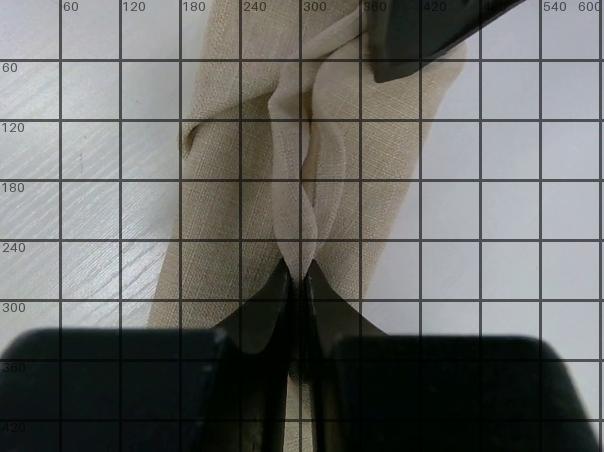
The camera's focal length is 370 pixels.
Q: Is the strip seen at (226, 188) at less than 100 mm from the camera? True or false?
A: False.
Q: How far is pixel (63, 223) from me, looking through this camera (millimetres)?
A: 132 mm.
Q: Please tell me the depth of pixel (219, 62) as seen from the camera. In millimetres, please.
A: 126 mm.
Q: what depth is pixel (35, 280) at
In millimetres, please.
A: 132 mm.
